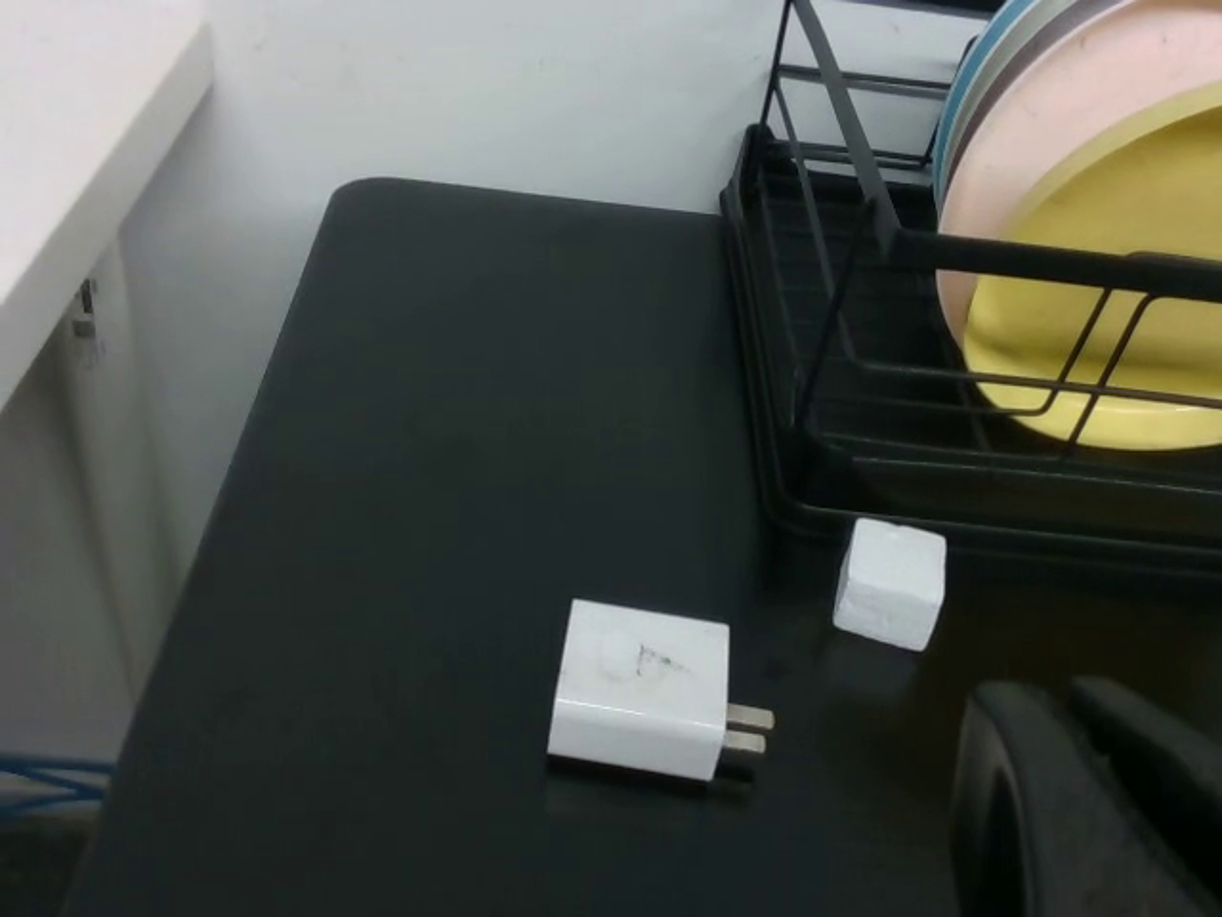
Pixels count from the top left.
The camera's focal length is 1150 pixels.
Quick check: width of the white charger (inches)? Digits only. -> 1.9
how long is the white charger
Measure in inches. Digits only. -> 2.8
